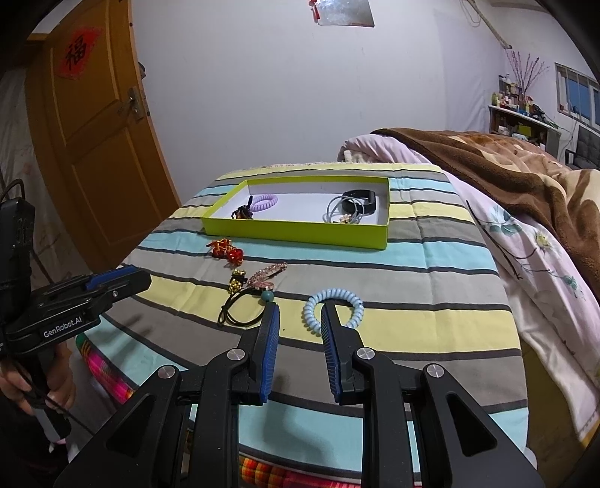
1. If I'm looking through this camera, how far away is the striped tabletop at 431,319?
~179 millimetres
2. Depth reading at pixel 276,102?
~1176 millimetres
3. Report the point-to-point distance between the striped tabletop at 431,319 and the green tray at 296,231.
~188 millimetres
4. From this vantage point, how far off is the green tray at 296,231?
~291 millimetres
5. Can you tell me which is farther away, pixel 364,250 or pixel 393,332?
pixel 364,250
